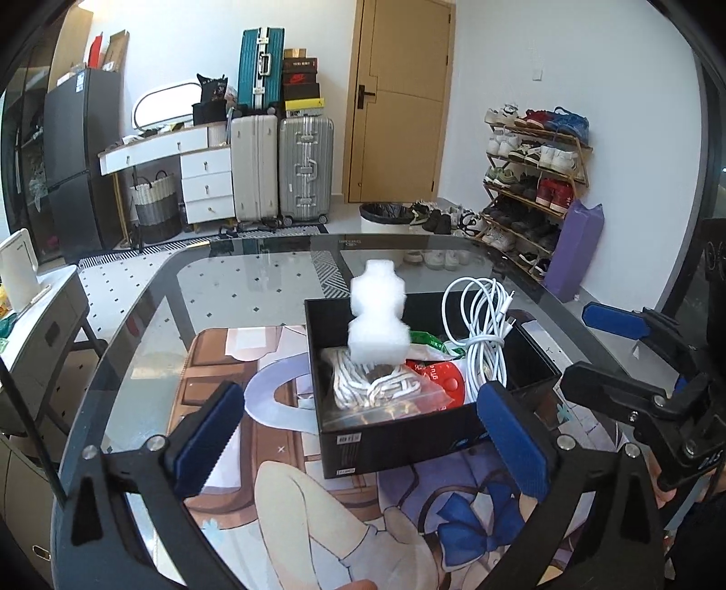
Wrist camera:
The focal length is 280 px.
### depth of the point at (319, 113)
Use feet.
5.0 feet

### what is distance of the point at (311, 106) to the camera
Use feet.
4.8 feet

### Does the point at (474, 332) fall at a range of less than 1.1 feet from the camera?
Yep

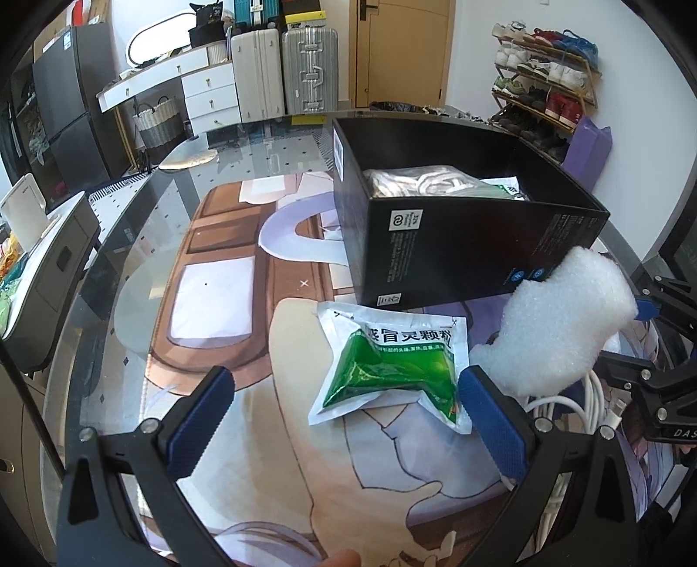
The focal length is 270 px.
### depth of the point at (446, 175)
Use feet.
0.4 feet

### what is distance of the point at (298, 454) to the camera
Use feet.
0.3 feet

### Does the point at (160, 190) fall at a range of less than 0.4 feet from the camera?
Nope

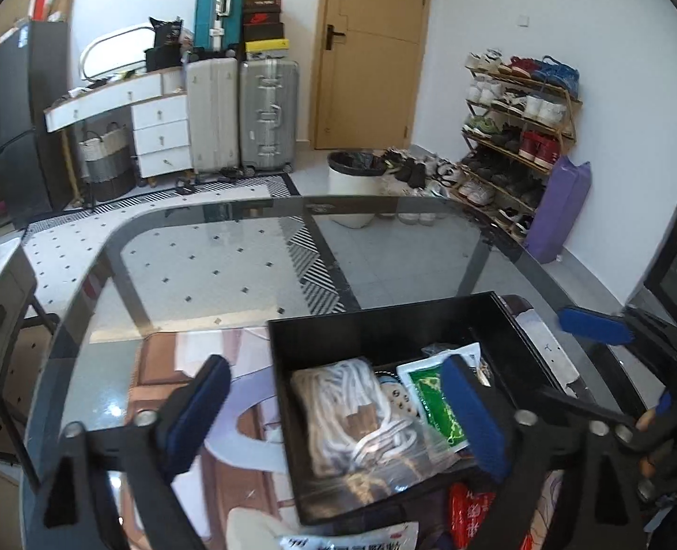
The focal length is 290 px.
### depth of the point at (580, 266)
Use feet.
3.8 feet

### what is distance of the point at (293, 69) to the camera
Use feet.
4.4 feet

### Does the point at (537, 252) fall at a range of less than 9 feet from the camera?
Yep

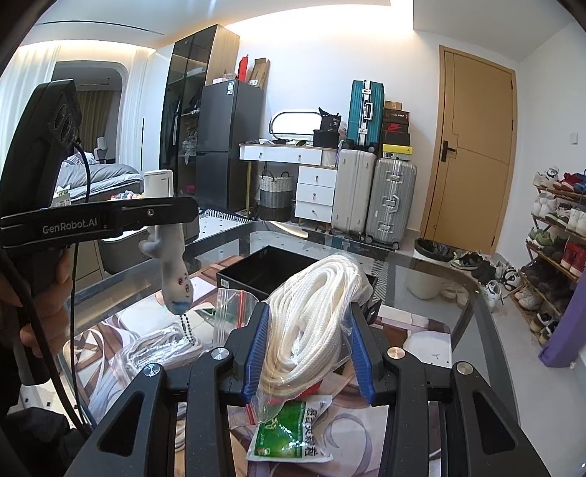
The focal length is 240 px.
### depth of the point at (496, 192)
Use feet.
5.6 feet

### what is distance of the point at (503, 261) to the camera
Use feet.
5.1 feet

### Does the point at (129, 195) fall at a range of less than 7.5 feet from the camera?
Yep

